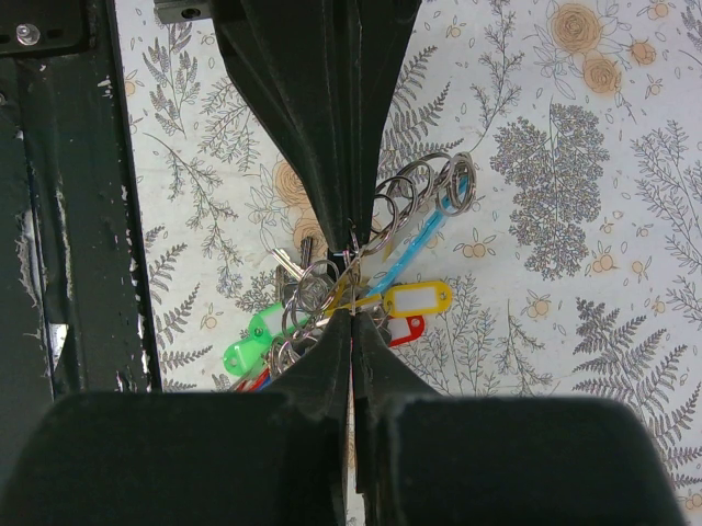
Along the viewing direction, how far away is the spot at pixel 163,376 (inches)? 11.3 inches.
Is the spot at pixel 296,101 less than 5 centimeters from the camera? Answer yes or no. No.
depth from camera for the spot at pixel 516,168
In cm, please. 30.9 centimeters.
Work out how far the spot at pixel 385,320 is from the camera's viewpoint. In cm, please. 29.4 centimeters.
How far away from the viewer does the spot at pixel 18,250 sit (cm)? 28.1 centimeters.
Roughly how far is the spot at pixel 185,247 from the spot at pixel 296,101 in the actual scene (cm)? 21.0 centimeters.
